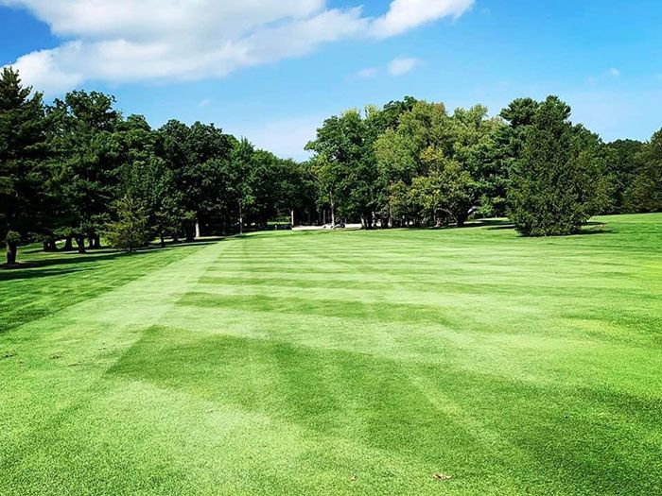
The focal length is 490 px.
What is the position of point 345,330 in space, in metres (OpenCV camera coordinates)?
(0.27, 1.50, 8.91)

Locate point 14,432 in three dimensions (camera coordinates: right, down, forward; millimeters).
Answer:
(-3393, 1978, 5246)

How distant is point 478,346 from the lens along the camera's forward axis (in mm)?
7527

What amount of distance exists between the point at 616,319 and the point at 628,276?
5.89 metres

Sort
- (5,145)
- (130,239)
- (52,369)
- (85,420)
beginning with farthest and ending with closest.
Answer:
(130,239) → (5,145) → (52,369) → (85,420)

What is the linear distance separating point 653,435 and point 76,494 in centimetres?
504

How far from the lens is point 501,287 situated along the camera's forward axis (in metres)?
12.8

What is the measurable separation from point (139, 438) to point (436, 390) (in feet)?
10.8

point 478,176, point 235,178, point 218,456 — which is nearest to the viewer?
point 218,456

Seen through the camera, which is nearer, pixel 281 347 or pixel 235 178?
pixel 281 347

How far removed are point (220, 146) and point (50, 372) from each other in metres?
69.6

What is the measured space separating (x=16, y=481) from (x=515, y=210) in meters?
39.4

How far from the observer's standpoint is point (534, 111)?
2040 inches

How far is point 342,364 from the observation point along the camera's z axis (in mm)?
6910

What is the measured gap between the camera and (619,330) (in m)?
8.02

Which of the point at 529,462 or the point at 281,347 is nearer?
the point at 529,462

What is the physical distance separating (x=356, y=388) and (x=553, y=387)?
7.59 ft

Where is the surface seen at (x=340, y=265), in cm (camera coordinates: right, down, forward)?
(41, 71, 2036)

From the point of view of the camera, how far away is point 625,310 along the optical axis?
937 cm

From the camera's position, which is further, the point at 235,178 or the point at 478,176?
the point at 235,178

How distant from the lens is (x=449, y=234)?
152 feet

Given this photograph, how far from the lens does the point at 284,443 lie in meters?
4.68

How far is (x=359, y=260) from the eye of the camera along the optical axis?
22.4 m
